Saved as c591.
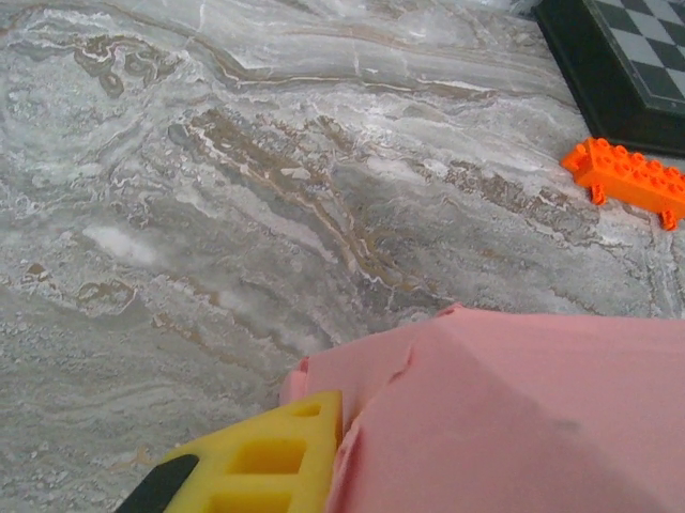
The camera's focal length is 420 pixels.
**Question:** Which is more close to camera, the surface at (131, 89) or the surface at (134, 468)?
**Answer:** The surface at (134, 468)

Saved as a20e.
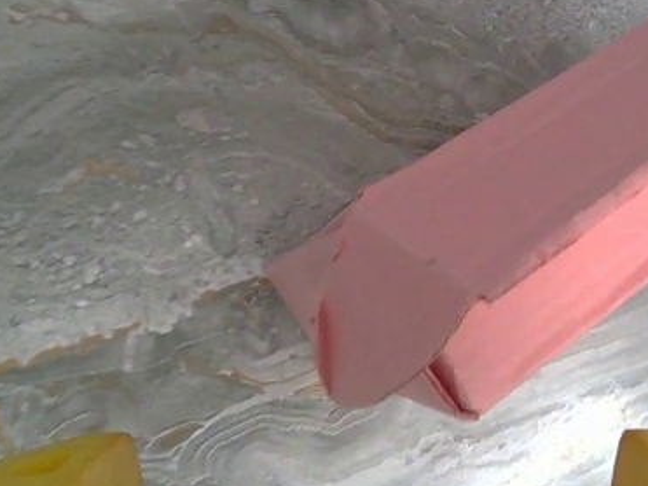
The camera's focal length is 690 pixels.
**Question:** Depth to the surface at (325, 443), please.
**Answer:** 22.4 centimeters

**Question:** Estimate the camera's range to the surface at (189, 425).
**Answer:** 21.6 centimeters

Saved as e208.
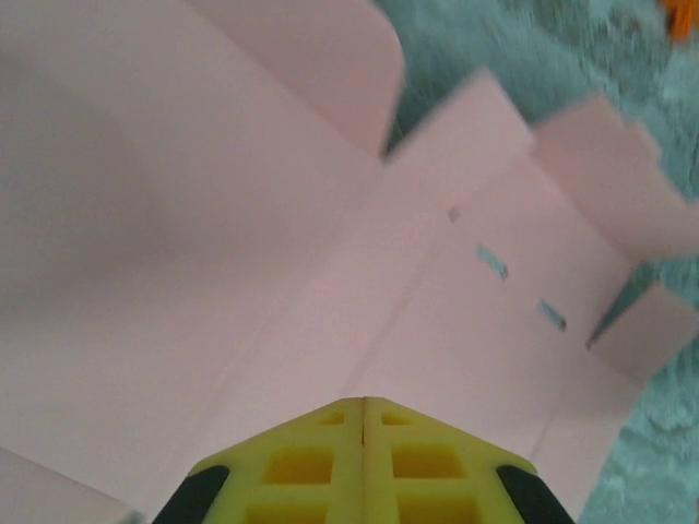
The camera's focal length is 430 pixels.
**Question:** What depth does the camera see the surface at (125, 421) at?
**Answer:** 13.5 centimeters

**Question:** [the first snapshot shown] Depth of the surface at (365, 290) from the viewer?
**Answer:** 21.7 centimeters

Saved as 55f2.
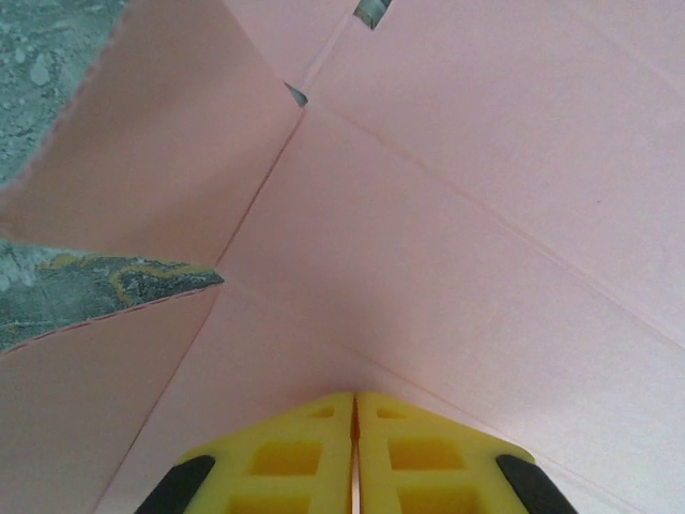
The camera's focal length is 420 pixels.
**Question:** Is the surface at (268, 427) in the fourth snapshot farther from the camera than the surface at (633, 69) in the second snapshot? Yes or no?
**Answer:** No

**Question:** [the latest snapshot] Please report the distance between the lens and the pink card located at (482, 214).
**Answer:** 9.0 centimeters

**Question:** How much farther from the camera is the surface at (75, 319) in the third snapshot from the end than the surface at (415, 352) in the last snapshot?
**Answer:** 11.7 centimeters

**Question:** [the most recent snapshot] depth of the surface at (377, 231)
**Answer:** 8.9 centimeters

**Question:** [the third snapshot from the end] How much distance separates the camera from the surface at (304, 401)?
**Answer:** 22.4 centimeters

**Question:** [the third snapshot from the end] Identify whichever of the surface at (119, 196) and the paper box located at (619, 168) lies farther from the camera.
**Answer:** The surface at (119, 196)

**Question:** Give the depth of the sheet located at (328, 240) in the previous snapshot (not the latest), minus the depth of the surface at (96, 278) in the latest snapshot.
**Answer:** 7.3 centimeters

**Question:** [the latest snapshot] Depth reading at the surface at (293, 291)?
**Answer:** 8.9 centimeters

